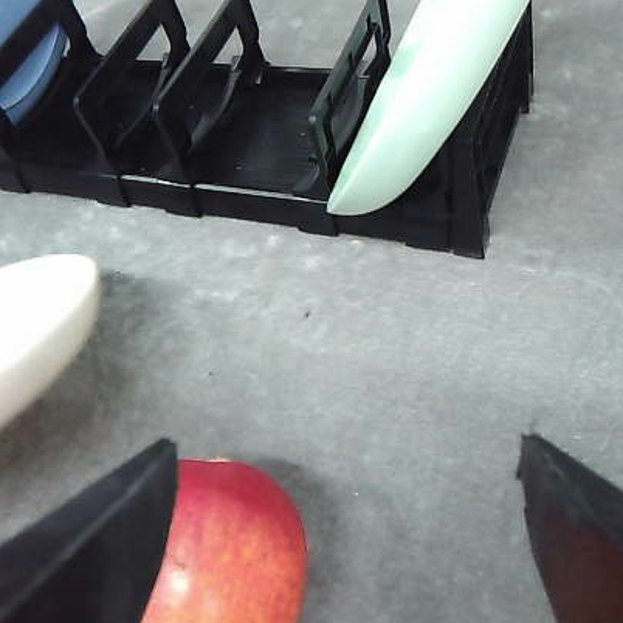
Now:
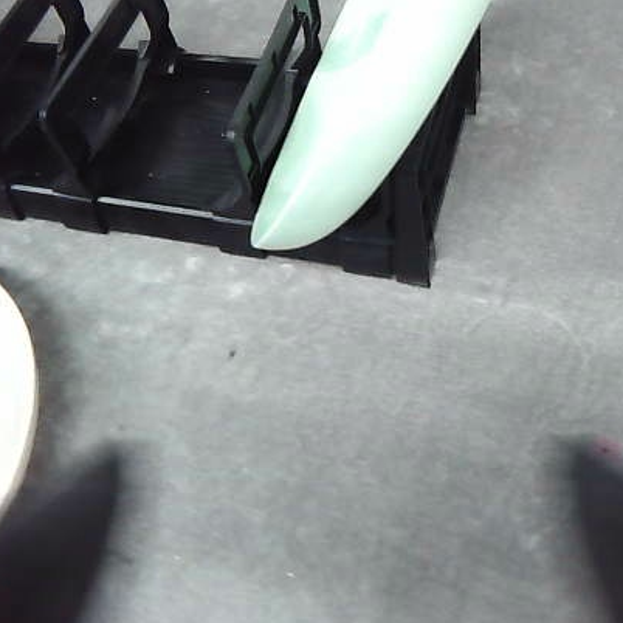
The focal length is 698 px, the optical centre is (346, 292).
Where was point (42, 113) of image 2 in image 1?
[155, 107]
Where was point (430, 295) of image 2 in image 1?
[483, 265]
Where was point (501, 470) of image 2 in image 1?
[545, 410]
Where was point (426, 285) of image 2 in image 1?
[481, 257]
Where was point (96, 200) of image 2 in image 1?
[195, 186]
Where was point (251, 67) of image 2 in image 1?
[326, 75]
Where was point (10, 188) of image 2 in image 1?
[120, 178]
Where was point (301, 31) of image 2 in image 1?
[373, 40]
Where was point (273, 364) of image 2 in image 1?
[343, 323]
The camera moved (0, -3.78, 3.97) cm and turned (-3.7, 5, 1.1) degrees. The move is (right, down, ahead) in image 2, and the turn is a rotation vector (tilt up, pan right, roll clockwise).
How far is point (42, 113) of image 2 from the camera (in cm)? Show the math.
Same point in image 1: (155, 107)
Lens distortion: small
Corrected for the turn = (155, 107) rotated by (3.7, -5, -1.1) degrees = (79, 56)
Parallax in y = 56 - 113 = -57 px
Pixels from centre = 56 - 292 = -236 px
Depth = (focal length * move down - pixels from centre * move ahead) / parallax = (698 * (-3.78) - (-236) * 3.97) / (-57) = (-2638.44 - (-936.92)) / (-57) = -1701.52 / (-57) = 29.9 cm
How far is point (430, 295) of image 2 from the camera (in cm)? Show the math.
Same point in image 1: (483, 265)
Lens distortion: small
Corrected for the turn = (483, 265) rotated by (3.7, -5, -1.1) degrees = (420, 218)
Parallax in y = 218 - 295 = -77 px
Pixels from centre = 218 - 292 = -74 px
Depth = (focal length * move down - pixels from centre * move ahead) / parallax = (698 * (-3.78) - (-74) * 3.97) / (-77) = (-2638.44 - (-293.78)) / (-77) = -2344.66 / (-77) = 30.5 cm
